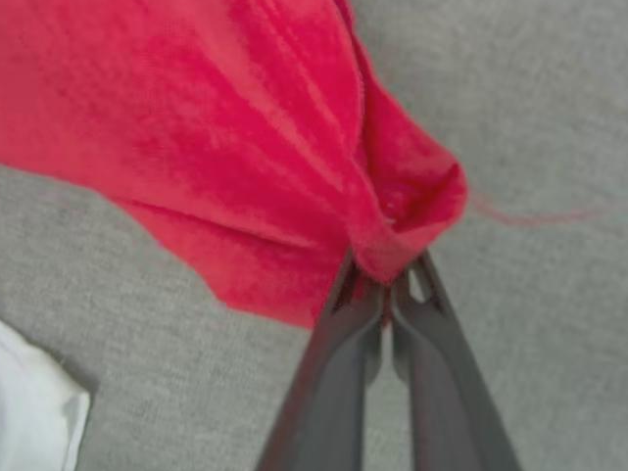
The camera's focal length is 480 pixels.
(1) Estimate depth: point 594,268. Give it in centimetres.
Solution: 14.2 cm
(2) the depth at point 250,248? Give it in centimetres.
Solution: 14.0 cm
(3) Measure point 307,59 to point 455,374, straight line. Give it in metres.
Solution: 0.094 m
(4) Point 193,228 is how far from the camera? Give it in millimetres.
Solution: 142 mm
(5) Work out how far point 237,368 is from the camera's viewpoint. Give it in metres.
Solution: 0.160 m
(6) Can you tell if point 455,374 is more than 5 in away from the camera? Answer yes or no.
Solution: No
